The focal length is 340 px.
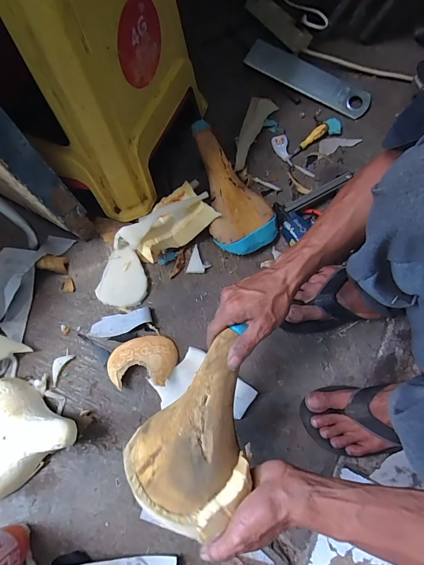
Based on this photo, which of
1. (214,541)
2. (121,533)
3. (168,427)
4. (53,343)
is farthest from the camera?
(53,343)

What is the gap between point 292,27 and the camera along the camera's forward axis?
85.9cm

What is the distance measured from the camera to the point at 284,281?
0.421 m

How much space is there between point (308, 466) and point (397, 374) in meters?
0.229

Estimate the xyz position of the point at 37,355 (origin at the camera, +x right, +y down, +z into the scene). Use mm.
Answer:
(-325, 137, 625)

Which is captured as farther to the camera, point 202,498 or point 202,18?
point 202,18

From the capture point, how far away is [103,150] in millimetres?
549

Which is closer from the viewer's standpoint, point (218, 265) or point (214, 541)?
point (214, 541)

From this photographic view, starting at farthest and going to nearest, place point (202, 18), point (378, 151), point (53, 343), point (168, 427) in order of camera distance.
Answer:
point (202, 18) > point (378, 151) > point (53, 343) > point (168, 427)

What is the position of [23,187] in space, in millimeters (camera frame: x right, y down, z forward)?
(-286, -143, 508)

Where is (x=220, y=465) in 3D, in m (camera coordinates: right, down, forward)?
(0.010, 0.217, 0.399)

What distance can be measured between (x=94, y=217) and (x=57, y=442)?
0.425 m

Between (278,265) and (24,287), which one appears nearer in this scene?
(278,265)

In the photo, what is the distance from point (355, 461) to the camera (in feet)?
1.840

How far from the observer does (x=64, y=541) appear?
531 mm

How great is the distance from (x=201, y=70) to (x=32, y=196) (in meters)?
0.551

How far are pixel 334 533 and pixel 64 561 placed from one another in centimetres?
41.2

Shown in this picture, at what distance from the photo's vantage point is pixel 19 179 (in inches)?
19.45

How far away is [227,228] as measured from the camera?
661 mm

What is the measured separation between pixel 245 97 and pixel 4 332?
73.2 centimetres

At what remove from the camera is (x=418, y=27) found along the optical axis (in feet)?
2.726

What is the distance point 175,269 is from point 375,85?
67.4cm

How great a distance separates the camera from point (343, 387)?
0.600 metres
